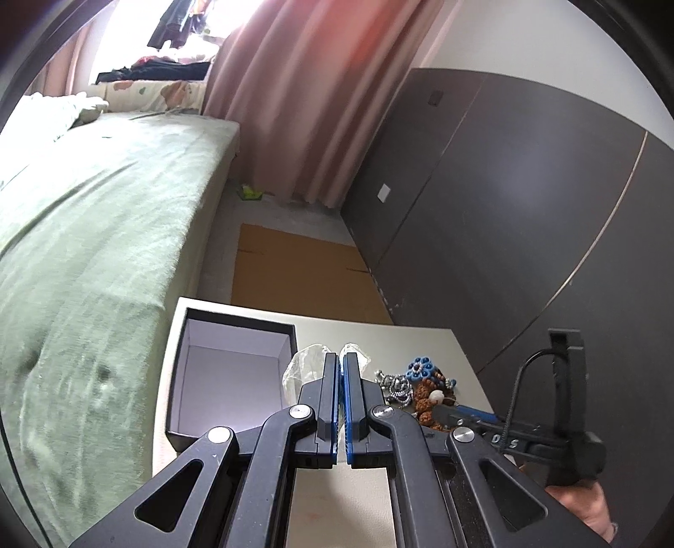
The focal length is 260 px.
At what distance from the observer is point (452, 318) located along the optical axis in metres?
0.83

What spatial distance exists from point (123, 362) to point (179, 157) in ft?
2.11

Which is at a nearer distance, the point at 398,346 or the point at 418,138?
the point at 398,346

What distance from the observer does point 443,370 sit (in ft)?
1.16

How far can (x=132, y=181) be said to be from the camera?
1.293ft

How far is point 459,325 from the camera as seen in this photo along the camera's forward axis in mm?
798

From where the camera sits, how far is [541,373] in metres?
0.50

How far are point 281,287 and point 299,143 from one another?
85.8 cm

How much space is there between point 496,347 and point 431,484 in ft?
2.50

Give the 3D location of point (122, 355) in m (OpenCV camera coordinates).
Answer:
(-0.213, 0.062, 0.183)

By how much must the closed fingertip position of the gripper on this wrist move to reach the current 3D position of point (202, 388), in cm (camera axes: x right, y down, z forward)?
(-12.5, 5.3, 7.2)

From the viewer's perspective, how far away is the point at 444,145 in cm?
91.3

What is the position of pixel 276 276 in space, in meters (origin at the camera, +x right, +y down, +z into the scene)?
(-0.259, -0.069, 1.048)

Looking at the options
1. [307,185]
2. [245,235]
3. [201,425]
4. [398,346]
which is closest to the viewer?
[201,425]

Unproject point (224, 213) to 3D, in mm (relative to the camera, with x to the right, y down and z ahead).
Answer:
(-610, -423, 1240)

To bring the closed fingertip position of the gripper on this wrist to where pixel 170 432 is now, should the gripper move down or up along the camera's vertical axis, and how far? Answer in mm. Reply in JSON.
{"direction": "down", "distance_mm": 53}

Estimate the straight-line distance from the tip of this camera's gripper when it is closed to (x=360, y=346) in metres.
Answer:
0.21

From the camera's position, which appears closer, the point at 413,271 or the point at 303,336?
the point at 303,336

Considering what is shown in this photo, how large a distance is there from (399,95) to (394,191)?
2.299 ft

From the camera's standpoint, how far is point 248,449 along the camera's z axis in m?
0.07

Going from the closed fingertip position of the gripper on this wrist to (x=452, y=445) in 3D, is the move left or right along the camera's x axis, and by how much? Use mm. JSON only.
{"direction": "right", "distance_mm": 33}

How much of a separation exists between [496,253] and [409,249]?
442 millimetres

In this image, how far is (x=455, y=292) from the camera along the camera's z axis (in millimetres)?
832

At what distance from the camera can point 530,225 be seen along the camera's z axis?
0.58 metres

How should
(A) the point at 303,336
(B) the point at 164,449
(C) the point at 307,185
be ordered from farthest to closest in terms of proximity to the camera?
(C) the point at 307,185
(A) the point at 303,336
(B) the point at 164,449

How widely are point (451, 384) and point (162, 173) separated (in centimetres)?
71.4

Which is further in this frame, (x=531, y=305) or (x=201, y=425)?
(x=531, y=305)
